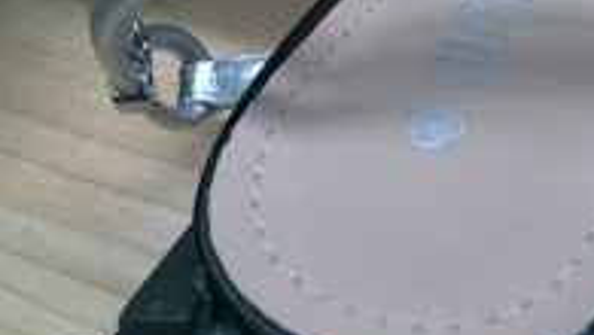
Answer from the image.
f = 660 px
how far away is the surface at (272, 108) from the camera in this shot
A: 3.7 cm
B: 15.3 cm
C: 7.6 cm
C
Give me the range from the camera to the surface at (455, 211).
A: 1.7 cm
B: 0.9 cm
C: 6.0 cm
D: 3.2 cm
C
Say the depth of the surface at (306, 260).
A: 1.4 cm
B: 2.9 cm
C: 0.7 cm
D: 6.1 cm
D
